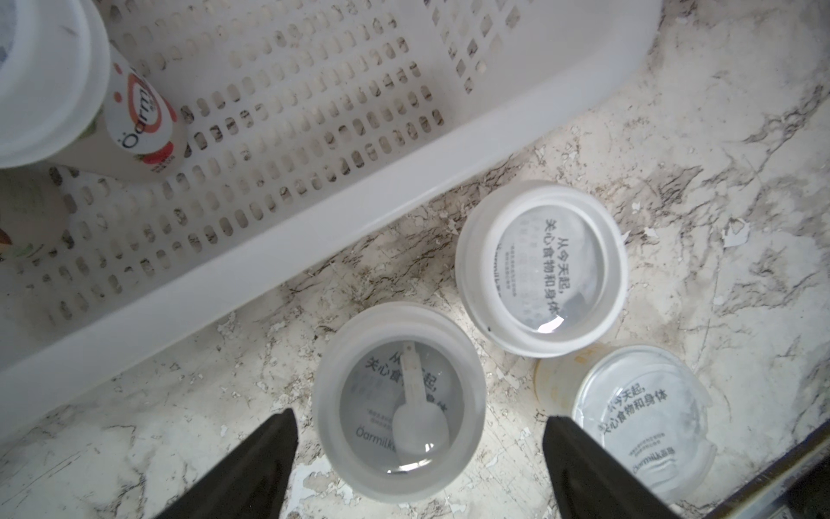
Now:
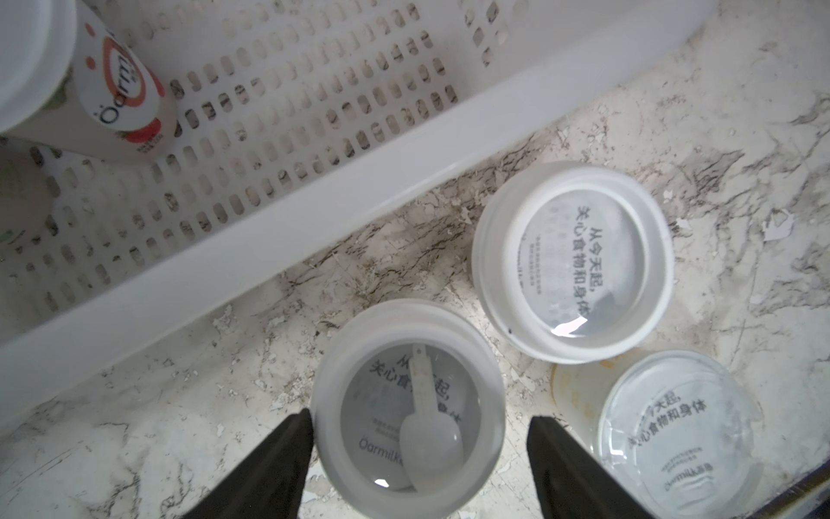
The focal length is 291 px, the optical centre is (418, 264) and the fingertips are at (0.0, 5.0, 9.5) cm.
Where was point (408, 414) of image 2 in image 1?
[400, 405]
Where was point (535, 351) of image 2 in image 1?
[511, 346]
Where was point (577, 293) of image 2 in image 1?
[548, 295]
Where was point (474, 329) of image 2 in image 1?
[461, 330]
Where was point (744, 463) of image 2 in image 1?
[701, 446]
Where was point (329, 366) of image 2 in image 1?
[327, 365]
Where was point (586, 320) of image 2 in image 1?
[562, 320]
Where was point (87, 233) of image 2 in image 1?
[100, 246]
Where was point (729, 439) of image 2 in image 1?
[689, 425]
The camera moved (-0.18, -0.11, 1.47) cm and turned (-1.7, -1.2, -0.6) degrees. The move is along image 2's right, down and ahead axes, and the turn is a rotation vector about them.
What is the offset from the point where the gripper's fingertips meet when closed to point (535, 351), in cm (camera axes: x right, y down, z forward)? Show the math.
In image 1: (511, 346)
Lens distortion: small
With the camera's turn undone = (511, 346) rotated by (1.7, 1.2, 0.6) degrees = (516, 338)
Shift in x = 516 - 535 = -19 px
Pixels from centre = 516 - 418 = 98 px
Depth = (focal length * move right - pixels from centre * move ahead) / shift = (291 * (-0.18) - 98 * 1.47) / (-19) = (-52.38 - 144.06) / (-19) = -196.44 / (-19) = 10.3 cm
Right of the camera: about 4.1 cm
Down from the camera: about 2.9 cm
Offset = (right, down, depth) - fingertips = (4.1, 2.9, 10.3) - (0.0, 5.0, 9.5) = (4.1, -2.1, 0.8) cm
If I closed now, would that point be between the fingertips? no
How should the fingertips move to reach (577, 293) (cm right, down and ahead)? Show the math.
In image 1: (548, 295)
Lens distortion: small
With the camera's turn undone = (548, 295) rotated by (1.7, 1.2, 0.6) degrees = (555, 288)
Shift in x = 555 - 577 = -22 px
Pixels from centre = 555 - 418 = 137 px
Depth = (focal length * move right - pixels from centre * move ahead) / shift = (291 * (-0.18) - 137 * 1.47) / (-22) = (-52.38 - 201.39) / (-22) = -253.77 / (-22) = 11.5 cm
Right of the camera = (x - centre x) * depth / focal length = (577 - 418) * 11.5 / 291 = 6.3 cm
Down from the camera = (y - centre y) * depth / focal length = (293 - 264) * 11.5 / 291 = 1.1 cm
Offset = (right, down, depth) - fingertips = (6.3, 1.1, 11.5) - (0.0, 5.0, 9.5) = (6.3, -3.9, 2.0) cm
If I closed now, would that point be between the fingertips? no
